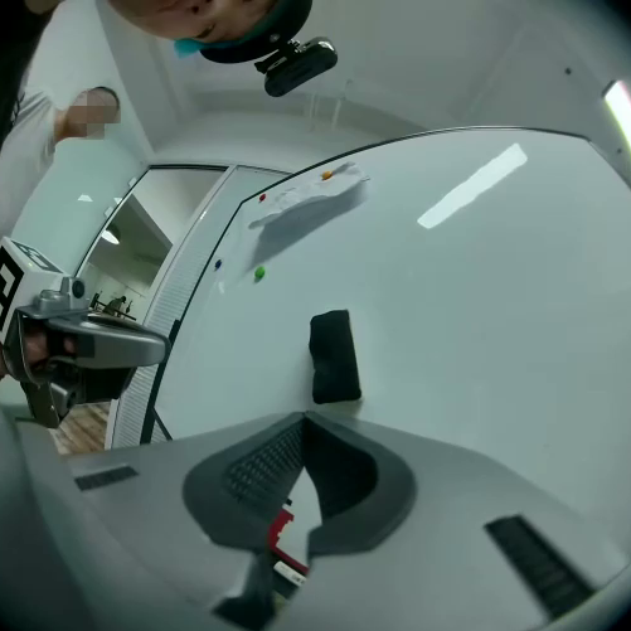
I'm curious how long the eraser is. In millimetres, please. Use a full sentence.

End to end, the eraser spans about 107 mm.

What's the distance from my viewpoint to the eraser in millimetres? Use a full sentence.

The eraser appears at a camera distance of 209 mm.

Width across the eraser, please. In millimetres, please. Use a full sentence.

The width across the eraser works out to 52 mm.

